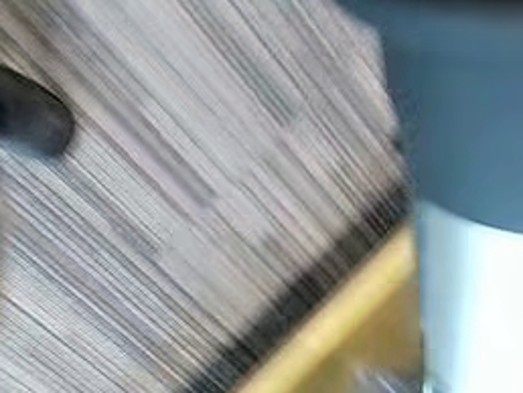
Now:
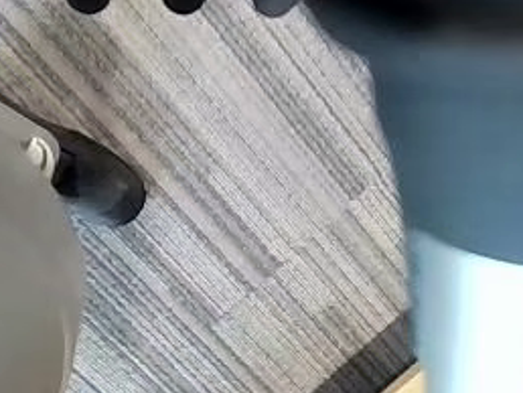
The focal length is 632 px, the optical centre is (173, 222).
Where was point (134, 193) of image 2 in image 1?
[64, 125]
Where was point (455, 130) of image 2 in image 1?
moved
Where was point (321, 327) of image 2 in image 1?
[259, 254]
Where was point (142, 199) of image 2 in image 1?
[72, 131]
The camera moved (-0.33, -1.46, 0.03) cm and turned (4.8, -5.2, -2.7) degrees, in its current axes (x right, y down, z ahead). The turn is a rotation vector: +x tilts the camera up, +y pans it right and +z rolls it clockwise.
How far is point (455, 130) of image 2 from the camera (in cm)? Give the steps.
Same point in image 1: it moved, so can't triangulate
Estimated depth ≈ 8.2 cm
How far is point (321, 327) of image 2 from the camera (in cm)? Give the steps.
Same point in image 1: (259, 254)
Lens distortion: small
Without the rotation = (259, 254) rotated by (-4.8, 5.2, 2.7) degrees = (316, 314)
Disparity in y = 314 - 327 = -13 px
Pixels from centre = 314 - 222 = 92 px
Depth = (focal length × move down - pixels from centre × move ahead) / disparity = (632 × (-1.46) - 92 × 0.03) / (-13) = (-922.72 - 2.76) / (-13) = -925.48 / (-13) = 71.2 cm
